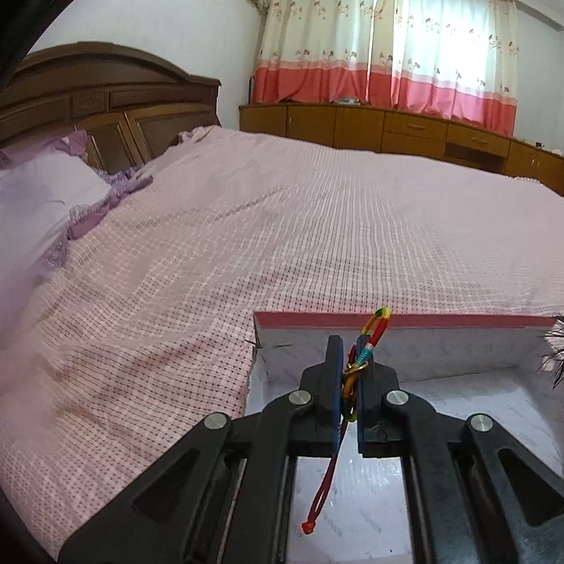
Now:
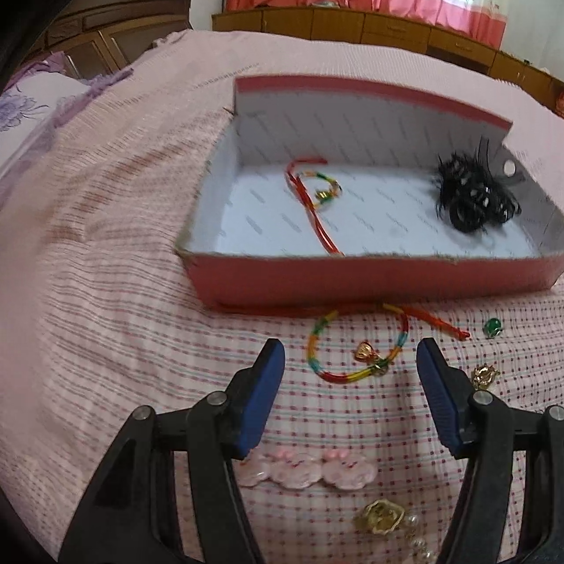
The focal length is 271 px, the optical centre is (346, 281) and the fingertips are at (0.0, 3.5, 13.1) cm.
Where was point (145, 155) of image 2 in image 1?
[162, 353]
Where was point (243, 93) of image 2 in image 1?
[267, 329]
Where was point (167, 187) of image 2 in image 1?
[190, 402]
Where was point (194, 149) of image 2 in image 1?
[214, 348]
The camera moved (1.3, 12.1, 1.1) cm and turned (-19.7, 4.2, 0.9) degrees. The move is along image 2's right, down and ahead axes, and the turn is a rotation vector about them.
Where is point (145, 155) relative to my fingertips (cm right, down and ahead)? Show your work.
Same point in image 1: (162, 353)
Lens distortion: too large to triangulate
Depth ≈ 19.0 cm
Right of the camera ≈ -20.0 cm
Down from the camera ≈ -12.5 cm
Offset = (right, down, depth) - fingertips = (-20.0, -12.5, 19.0) - (0.0, 3.5, 13.1) = (-20.0, -16.0, 5.9) cm
Between the fingers? no
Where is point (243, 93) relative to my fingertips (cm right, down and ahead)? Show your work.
Same point in image 1: (267, 329)
Lens distortion: too large to triangulate
Depth ≈ 16.9 cm
Right of the camera ≈ -8.4 cm
Down from the camera ≈ -15.3 cm
Offset = (right, down, depth) - fingertips = (-8.4, -15.3, 16.9) - (0.0, 3.5, 13.1) = (-8.4, -18.8, 3.8) cm
Between the fingers? no
